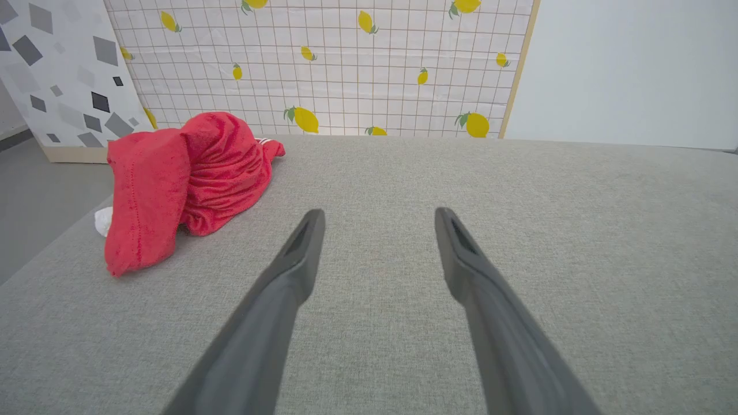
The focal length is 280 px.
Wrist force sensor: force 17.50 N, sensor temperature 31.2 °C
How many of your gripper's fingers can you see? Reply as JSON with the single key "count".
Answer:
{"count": 2}
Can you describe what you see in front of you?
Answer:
I'm looking across a plain grey surface, with a crumpled red piece of cloth lying towards the left. Behind it stand patterned and plain light-coloured panels, and my two gripper fingers reach in from the bottom of the view.
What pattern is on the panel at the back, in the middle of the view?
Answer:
Yellow lemons over a grid of thin lines
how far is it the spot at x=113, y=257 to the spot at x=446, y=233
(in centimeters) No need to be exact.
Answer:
26
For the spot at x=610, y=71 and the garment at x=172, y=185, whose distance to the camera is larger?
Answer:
spot at x=610, y=71
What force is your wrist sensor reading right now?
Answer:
17.50 N
